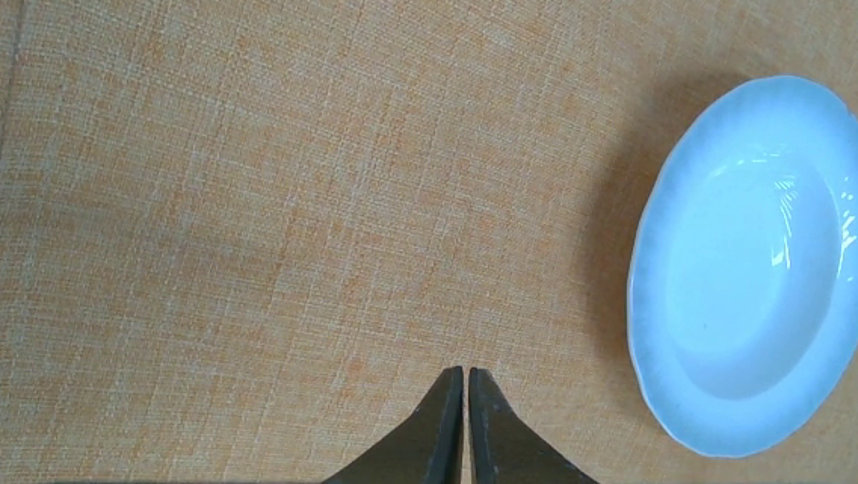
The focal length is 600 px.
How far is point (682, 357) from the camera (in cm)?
32.0
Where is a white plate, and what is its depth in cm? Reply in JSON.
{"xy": [757, 260], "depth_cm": 34.8}
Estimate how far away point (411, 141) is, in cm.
23.6
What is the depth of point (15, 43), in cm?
17.3
